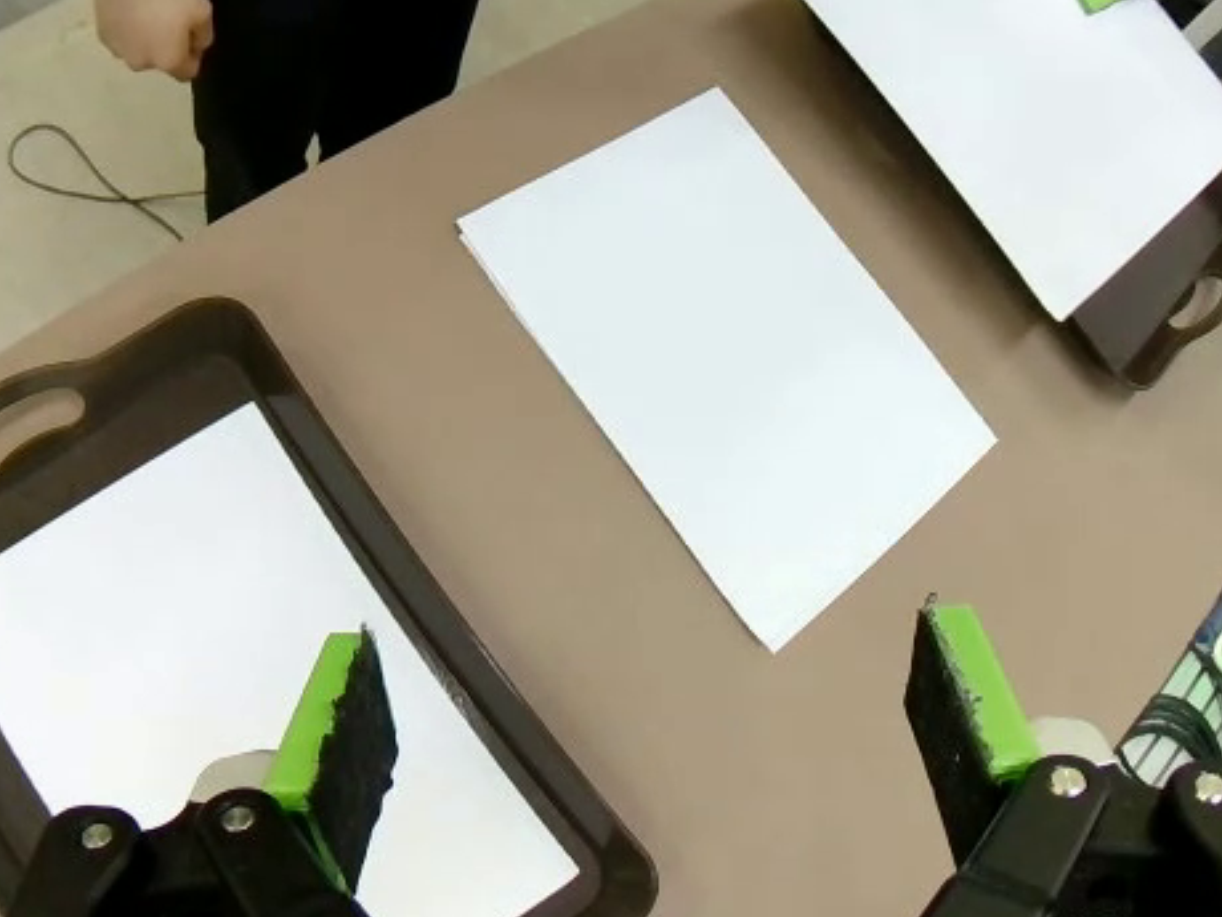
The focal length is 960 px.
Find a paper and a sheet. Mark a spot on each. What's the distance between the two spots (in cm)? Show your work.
Paper: pixel (739, 357), depth: about 56.4 cm
Sheet: pixel (142, 639), depth: about 43.0 cm
Gap in the image plane: about 34.3 cm
Depth gap = 56.4 - 43.0 = 13.4 cm
Distance = sqrt(gap in the image plane^2 + depth gap^2) = sqrt(34.3^2 + 13.4^2) = 36.8 cm
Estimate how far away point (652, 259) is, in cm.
57.5
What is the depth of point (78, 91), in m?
1.483
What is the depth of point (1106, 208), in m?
0.569
